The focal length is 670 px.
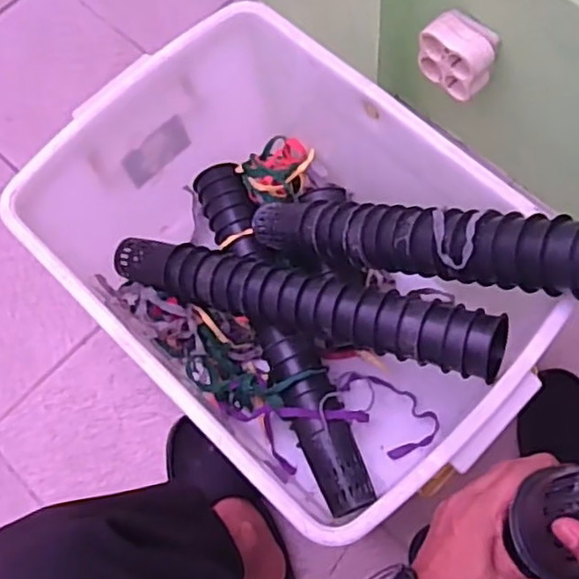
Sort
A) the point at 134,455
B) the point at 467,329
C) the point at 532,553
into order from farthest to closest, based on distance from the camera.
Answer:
the point at 134,455, the point at 467,329, the point at 532,553

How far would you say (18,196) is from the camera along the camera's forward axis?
0.743m

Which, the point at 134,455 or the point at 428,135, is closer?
the point at 428,135

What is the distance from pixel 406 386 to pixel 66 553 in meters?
0.557

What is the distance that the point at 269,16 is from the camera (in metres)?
0.799

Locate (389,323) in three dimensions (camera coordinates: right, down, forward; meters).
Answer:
(0.110, 0.038, 0.729)

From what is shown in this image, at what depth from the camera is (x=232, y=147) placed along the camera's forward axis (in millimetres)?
973

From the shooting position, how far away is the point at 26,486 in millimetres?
915

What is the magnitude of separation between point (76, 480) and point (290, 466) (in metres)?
0.292

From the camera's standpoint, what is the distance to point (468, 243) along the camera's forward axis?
660 mm

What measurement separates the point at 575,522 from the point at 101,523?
29.1 cm

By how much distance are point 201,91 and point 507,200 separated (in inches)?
16.27

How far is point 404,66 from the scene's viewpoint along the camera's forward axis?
1005mm

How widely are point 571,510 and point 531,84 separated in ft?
2.170

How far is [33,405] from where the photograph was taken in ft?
3.172

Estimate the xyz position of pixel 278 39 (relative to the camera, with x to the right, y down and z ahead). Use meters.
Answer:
(-0.012, -0.296, 0.806)

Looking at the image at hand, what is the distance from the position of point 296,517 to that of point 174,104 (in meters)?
0.535

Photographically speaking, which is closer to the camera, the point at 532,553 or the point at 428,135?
the point at 532,553

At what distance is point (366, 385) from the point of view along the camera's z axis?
899mm

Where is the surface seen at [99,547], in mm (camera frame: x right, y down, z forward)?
(-118, 162, 424)

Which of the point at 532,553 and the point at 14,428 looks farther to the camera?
the point at 14,428

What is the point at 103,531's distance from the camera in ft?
1.430

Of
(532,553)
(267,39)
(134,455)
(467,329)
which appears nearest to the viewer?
(532,553)
